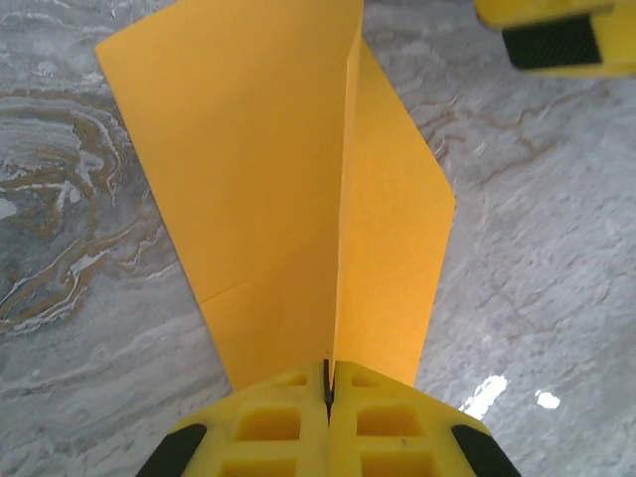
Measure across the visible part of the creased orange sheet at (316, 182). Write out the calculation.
Real size ≈ 9.4 cm
Edges: (172, 241), (421, 140)
Apparent size = √((421 - 172)² + (241 - 140)²) = 269 px
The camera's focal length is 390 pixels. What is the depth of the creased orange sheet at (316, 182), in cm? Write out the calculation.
Depth = focal length × real size / apparent size = 390 × 9.4 / 269 = 13.6 cm
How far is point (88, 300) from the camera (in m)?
0.113
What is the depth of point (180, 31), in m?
0.139
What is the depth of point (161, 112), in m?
0.130
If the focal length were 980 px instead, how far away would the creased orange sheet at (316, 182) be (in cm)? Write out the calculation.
Depth = focal length × real size / apparent size = 980 × 9.4 / 269 = 34.2 cm
